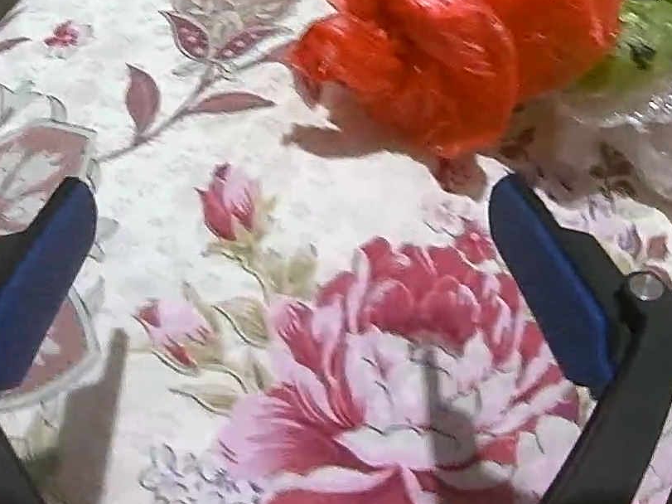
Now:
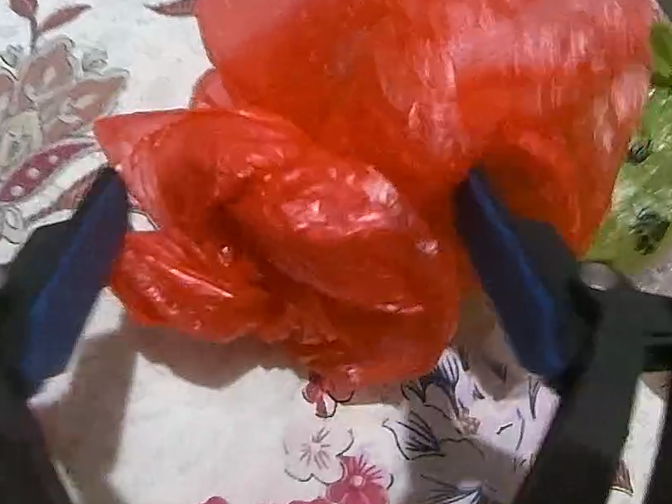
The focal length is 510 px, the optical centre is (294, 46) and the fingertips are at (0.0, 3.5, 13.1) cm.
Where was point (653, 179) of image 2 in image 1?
[646, 29]
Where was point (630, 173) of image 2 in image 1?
[629, 24]
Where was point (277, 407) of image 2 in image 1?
[415, 180]
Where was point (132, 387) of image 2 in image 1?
[315, 162]
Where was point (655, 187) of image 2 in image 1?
[647, 33]
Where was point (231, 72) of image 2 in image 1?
out of view
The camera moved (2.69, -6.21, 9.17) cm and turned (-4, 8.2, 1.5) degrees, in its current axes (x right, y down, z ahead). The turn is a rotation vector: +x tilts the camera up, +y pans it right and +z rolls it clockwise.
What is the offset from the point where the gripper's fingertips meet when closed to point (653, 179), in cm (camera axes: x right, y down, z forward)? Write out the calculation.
Same point in image 1: (646, 29)
Lens distortion: too large to triangulate
Depth by eye ≈ 11.2 cm
Right of the camera ≈ 10.0 cm
Down from the camera ≈ 3.7 cm
From the fingertips = (right, down, depth) − fingertips = (10.0, 3.7, 11.2) − (0.0, 3.5, 13.1) = (10.0, 0.2, -1.9) cm
Is that point where the fingertips would close? no
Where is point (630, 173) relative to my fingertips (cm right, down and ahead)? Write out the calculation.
Same point in image 1: (629, 24)
Lens distortion: too large to triangulate
Depth by eye ≈ 11.4 cm
Right of the camera ≈ 9.2 cm
Down from the camera ≈ 3.5 cm
From the fingertips = (right, down, depth) − fingertips = (9.2, 3.5, 11.4) − (0.0, 3.5, 13.1) = (9.2, 0.0, -1.7) cm
Is that point where the fingertips would close? no
